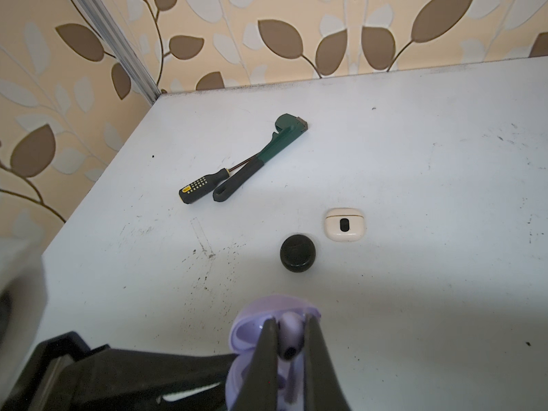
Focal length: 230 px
Operator: I'd like the distance from the camera to the screwdriver at pixel [201, 187]. In inches, please. Answer in JSON.
Robot: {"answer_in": 15.9}
Operator: What's the actual width across the round black case at pixel [297, 253], in inches? Answer in JSON.
Robot: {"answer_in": 1.9}
Operator: depth from camera for the round black case at pixel [297, 253]
In inches, please. Answer in JSON.
Robot: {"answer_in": 12.1}
Operator: Of the lavender earbud at pixel [290, 334] and the cream case at pixel [344, 224], which one is farther from the camera? Answer in JSON.
Robot: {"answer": "cream case"}
Operator: Report the depth value at the green pipe wrench at pixel [258, 160]. In inches, please. Answer in JSON.
Robot: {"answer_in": 16.7}
